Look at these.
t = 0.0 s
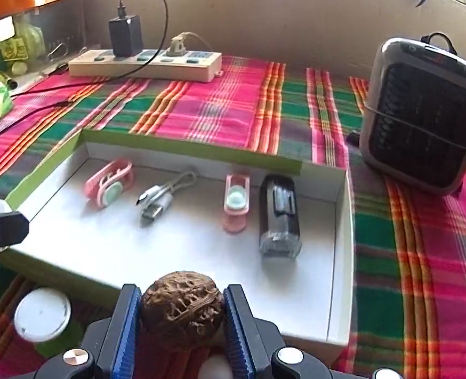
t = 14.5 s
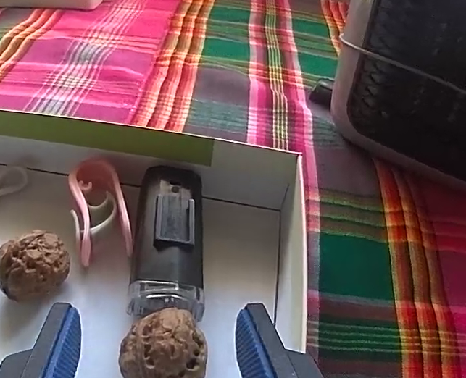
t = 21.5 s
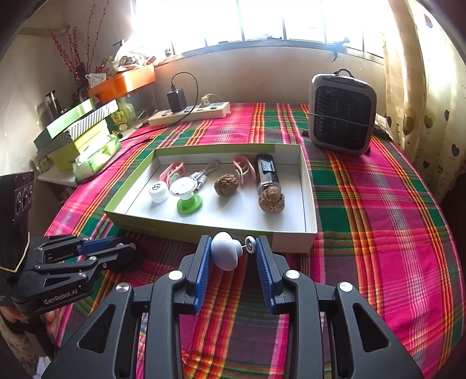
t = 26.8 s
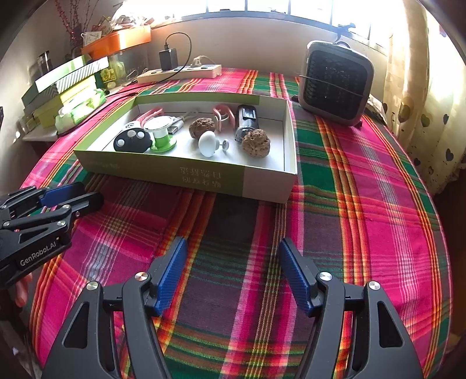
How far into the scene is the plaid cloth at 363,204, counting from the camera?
14.6 cm

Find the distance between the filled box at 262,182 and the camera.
13.0 cm

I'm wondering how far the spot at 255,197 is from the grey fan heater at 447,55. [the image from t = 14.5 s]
12.0 cm

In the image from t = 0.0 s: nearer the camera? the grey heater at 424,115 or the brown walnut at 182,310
the brown walnut

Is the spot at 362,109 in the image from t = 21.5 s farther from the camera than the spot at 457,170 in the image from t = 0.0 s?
no

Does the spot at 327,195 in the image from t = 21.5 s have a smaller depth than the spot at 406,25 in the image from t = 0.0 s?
yes

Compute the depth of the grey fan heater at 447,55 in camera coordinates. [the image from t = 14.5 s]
19.7 cm

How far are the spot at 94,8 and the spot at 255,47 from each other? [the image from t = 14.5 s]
15.4 cm

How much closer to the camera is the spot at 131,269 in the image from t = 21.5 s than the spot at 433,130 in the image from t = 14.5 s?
6.0 cm

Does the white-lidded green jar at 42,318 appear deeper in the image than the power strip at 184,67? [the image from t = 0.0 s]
no

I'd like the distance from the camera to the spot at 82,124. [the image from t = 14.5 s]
18.6 cm

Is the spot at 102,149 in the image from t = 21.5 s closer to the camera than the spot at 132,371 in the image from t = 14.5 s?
no

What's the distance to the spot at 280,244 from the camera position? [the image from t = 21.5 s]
15.1 cm

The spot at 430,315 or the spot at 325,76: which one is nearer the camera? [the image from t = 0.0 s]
the spot at 430,315

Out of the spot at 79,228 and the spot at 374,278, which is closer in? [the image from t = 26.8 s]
the spot at 374,278

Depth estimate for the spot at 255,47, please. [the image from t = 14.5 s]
34.5 cm

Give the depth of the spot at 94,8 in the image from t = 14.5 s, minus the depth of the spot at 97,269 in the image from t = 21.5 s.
25.6 cm

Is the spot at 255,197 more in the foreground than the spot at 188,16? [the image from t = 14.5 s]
yes

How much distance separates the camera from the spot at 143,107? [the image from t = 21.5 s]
58.1 cm

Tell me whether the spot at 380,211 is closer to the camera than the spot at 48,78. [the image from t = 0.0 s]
yes

